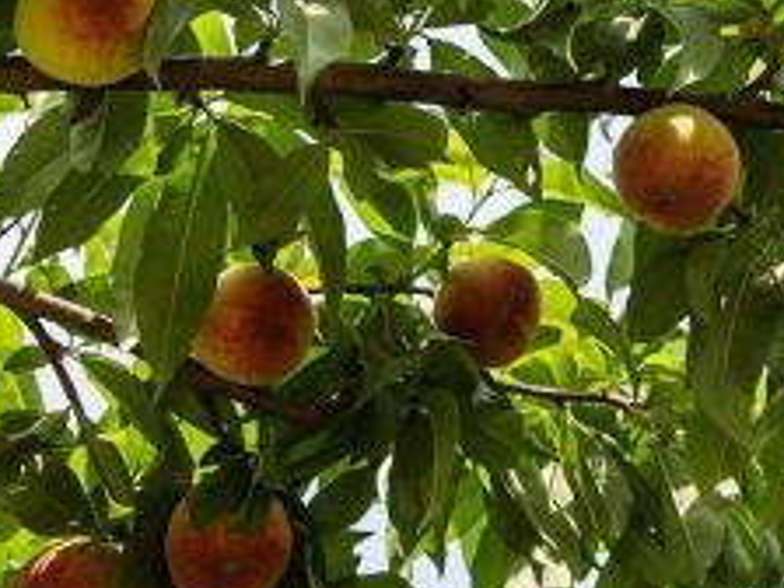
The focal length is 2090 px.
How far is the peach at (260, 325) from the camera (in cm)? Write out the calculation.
Endpoints: (196, 334), (313, 334)
Actual size ≈ 13.4 cm
Size in pixels = 313 - 196 = 117 px
Depth = focal length * actual size / size in pixels = 2090 * 13.4 / 117 = 239.4 cm
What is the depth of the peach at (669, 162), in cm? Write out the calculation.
Endpoints: (611, 172), (743, 172)
Actual size ≈ 13.5 cm
Size in pixels = 743 - 611 = 132 px
Depth = focal length * actual size / size in pixels = 2090 * 13.5 / 132 = 213.8 cm
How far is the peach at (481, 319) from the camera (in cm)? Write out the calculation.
Endpoints: (487, 256), (488, 368)
Actual size ≈ 13.4 cm
Size in pixels = sqrt((488 - 487)^2 + (368 - 256)^2) = 112 px
Depth = focal length * actual size / size in pixels = 2090 * 13.4 / 112 = 250.1 cm
